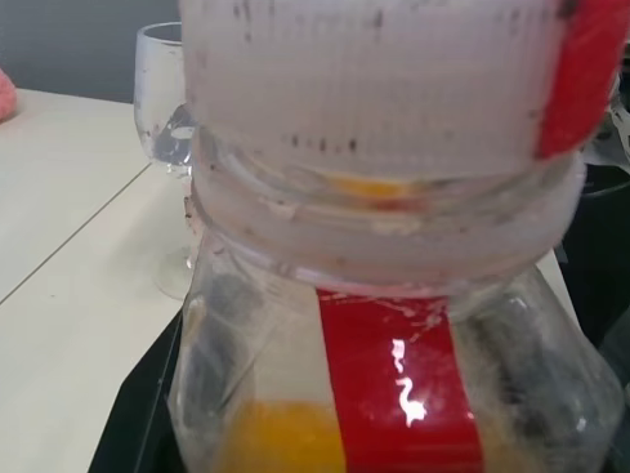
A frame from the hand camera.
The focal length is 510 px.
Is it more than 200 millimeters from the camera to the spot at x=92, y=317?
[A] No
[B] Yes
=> B
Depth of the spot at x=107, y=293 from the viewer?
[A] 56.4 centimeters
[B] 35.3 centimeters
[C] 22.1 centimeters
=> B
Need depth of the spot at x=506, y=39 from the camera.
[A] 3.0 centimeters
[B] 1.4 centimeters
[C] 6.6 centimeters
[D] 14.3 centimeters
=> C
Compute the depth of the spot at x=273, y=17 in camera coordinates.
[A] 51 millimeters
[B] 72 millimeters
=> B
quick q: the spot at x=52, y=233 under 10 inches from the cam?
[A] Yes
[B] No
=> B
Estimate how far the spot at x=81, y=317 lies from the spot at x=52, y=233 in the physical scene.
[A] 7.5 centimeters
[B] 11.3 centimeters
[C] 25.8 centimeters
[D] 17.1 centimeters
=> B
